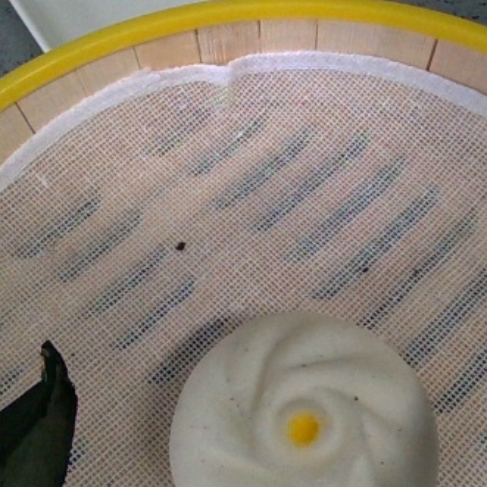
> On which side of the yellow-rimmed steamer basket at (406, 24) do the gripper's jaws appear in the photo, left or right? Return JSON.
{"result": "left"}
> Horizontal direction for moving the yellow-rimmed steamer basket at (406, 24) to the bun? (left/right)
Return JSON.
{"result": "left"}
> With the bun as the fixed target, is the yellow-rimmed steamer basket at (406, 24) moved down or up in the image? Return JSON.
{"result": "down"}
